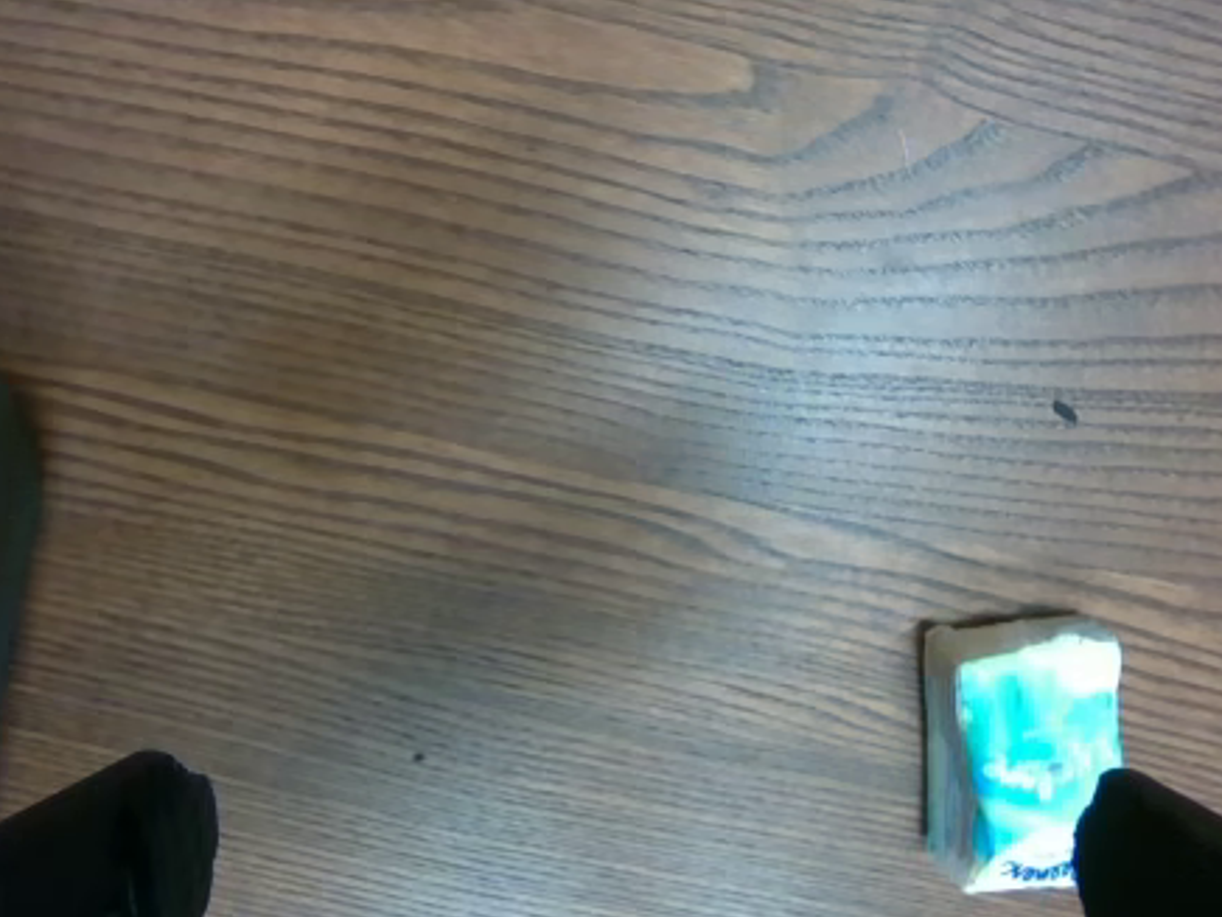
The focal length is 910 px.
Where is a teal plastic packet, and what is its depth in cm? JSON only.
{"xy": [1018, 677], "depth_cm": 24.9}
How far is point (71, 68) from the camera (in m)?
0.24
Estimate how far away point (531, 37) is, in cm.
24.8
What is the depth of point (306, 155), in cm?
25.1
